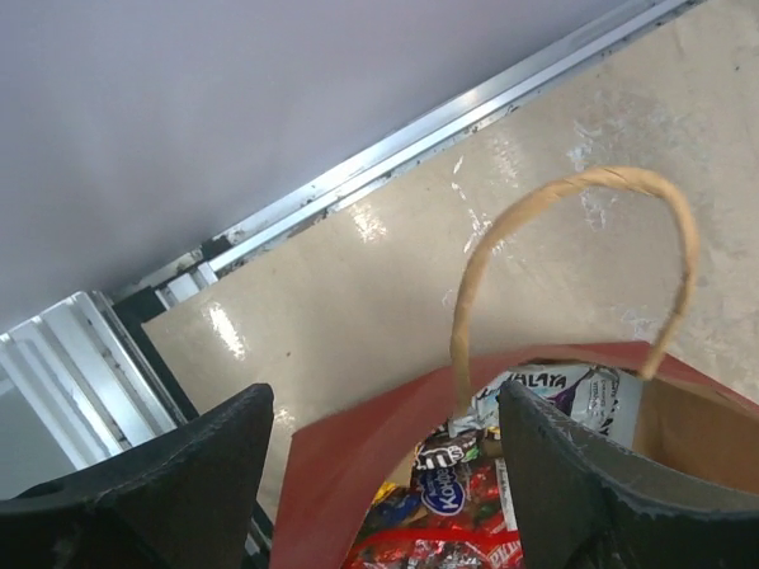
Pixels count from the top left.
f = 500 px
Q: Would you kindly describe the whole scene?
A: A reddish paper bag with a tan twisted handle sits open on a shiny beige floor, holding colourful glossy packages. Two dark gripper fingers reach in from the bottom of the view. Behind the bag are a plain greyish panel edged with a metal strip and, to the left, a pale ridged metallic frame.
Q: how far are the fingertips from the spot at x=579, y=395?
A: 28.3 cm.
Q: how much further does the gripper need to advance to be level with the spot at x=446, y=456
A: 9.0 cm.
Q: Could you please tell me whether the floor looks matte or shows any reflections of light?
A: Shows some bright reflections
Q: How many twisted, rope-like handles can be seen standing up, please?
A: There is one such handle in view.
